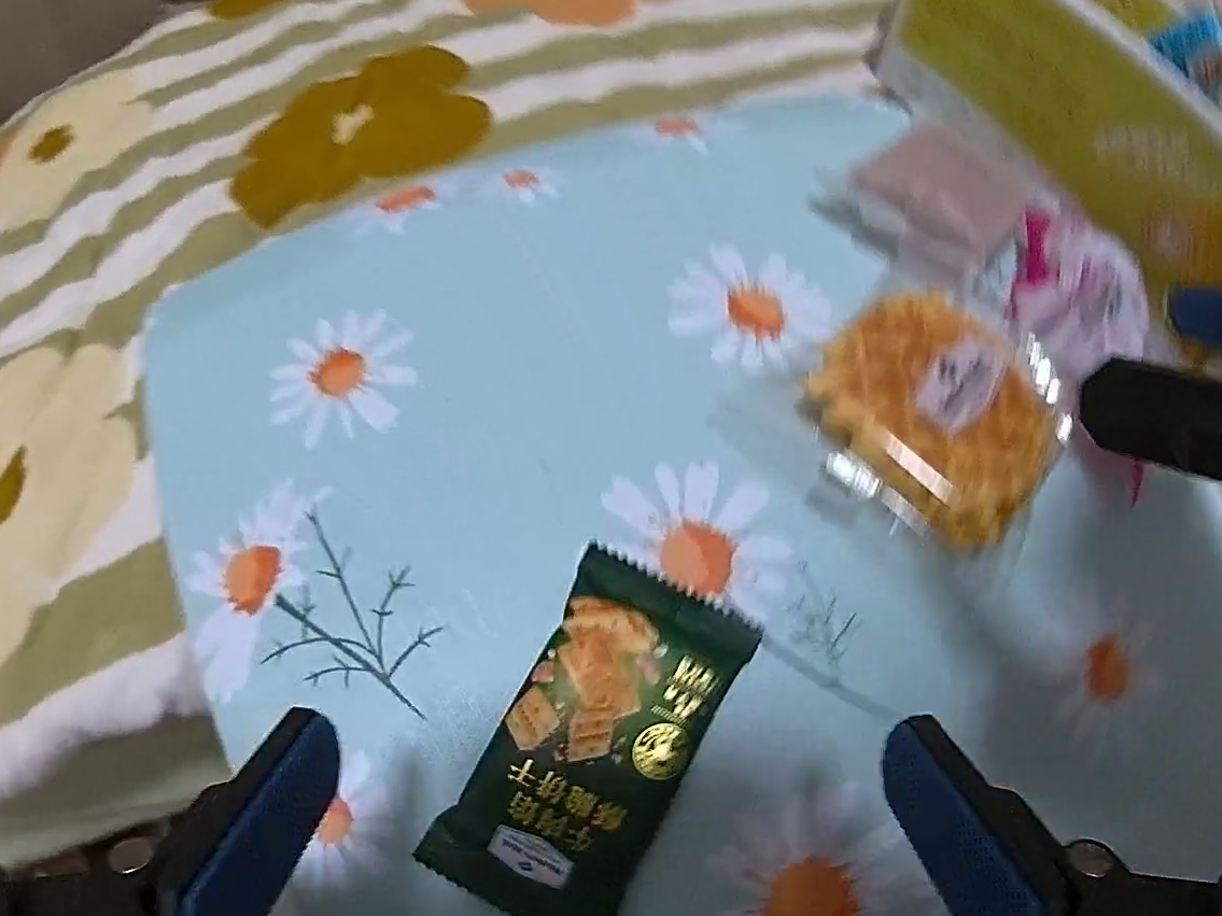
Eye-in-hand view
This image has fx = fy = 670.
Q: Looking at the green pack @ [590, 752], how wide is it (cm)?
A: about 5 cm
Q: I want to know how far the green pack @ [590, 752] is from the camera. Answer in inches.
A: about 6 in
